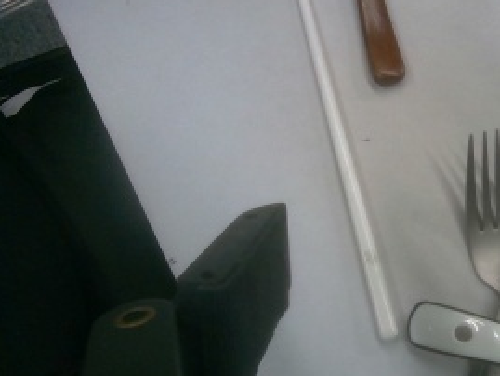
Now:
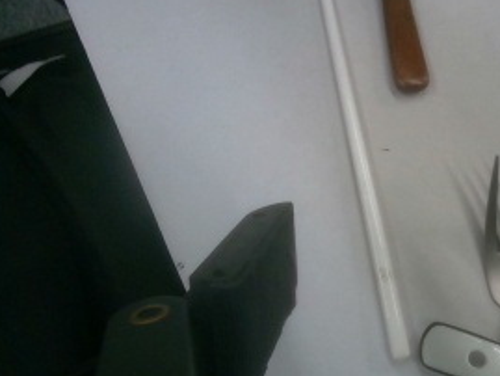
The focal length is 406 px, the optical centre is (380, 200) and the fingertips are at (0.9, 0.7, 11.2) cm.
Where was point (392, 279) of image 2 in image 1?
[378, 263]
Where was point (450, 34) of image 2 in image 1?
[424, 28]
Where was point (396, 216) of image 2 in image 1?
[379, 202]
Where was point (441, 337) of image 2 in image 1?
[428, 316]
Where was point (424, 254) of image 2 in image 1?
[408, 236]
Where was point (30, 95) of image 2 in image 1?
[29, 116]
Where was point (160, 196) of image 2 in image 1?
[152, 196]
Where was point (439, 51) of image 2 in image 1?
[414, 44]
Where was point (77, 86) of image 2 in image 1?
[72, 104]
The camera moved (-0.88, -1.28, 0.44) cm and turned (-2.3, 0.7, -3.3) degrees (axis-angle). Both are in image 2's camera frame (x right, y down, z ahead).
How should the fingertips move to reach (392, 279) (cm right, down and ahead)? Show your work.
Match in image 1: (378, 263)
Lens distortion: small
Corrected for the turn = (378, 263) rotated by (2.3, -0.7, 3.3) degrees = (370, 246)
Disparity in y = 246 - 279 = -33 px
Pixels from centre = 246 - 200 = 46 px
Depth = (focal length * move down - pixels from centre * move ahead) / disparity = (406 * (-1.28) - 46 * 0.44) / (-33) = (-519.68 - 20.24) / (-33) = -539.92 / (-33) = 16.4 cm
Right of the camera = (x - centre x) * depth / focal length = (392 - 380) * 16.4 / 406 = 0.5 cm
Down from the camera = (y - centre y) * depth / focal length = (279 - 200) * 16.4 / 406 = 3.2 cm
Offset = (right, down, depth) - fingertips = (0.5, 3.2, 16.4) - (0.9, 0.7, 11.2) = (-0.4, 2.5, 5.2) cm
If I closed now, would that point be between the fingertips? no
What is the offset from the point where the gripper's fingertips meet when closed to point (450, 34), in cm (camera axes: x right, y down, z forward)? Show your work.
Match in image 1: (424, 28)
Lens distortion: small
Corrected for the turn = (424, 28) rotated by (2.3, -0.7, 3.3) degrees = (430, 11)
Disparity in y = 11 - 34 = -23 px
Pixels from centre = 11 - 200 = -189 px
Depth = (focal length * move down - pixels from centre * move ahead) / disparity = (406 * (-1.28) - (-189) * 0.44) / (-23) = (-519.68 - (-83.16)) / (-23) = -436.52 / (-23) = 19.0 cm
Right of the camera = (x - centre x) * depth / focal length = (450 - 380) * 19.0 / 406 = 3.3 cm
Down from the camera = (y - centre y) * depth / focal length = (34 - 200) * 19.0 / 406 = -7.8 cm
Offset = (right, down, depth) - fingertips = (3.3, -7.8, 19.0) - (0.9, 0.7, 11.2) = (2.4, -8.5, 7.8) cm
If I closed now, would that point be between the fingertips? no
